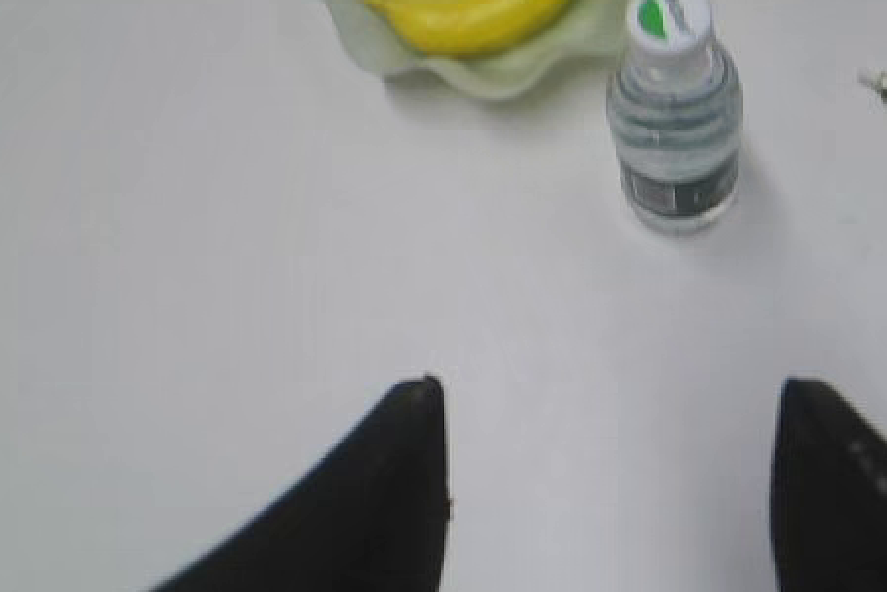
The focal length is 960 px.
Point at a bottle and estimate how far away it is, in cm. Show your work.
Position in the image: (673, 97)
Edges: (608, 107), (742, 107)
Apparent size = 742 - 608 = 134 px
Real size ~ 5.5 cm
Depth = focal length * real size / apparent size = 960 * 5.5 / 134 = 39.4 cm
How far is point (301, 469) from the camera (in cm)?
47.2
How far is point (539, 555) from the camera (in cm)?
44.4
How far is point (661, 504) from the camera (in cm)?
44.6
